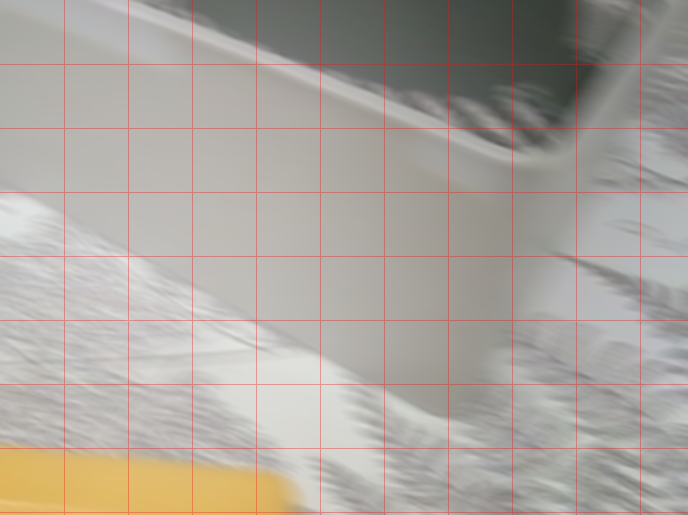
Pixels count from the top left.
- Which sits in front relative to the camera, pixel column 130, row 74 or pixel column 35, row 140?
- Pixel column 130, row 74.
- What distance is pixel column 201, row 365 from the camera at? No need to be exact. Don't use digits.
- One hundred ninety-seven millimetres.
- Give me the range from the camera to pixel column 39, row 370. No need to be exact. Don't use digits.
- One hundred ninety-three millimetres.
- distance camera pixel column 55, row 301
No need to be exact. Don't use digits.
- Two hundred six millimetres.
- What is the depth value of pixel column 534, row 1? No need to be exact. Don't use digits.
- One hundred forty millimetres.
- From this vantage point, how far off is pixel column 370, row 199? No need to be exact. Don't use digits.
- One hundred fifty-two millimetres.
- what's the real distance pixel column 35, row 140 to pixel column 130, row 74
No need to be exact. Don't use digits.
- Fifty-one millimetres.
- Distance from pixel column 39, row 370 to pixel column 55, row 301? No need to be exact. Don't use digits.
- Nineteen millimetres.
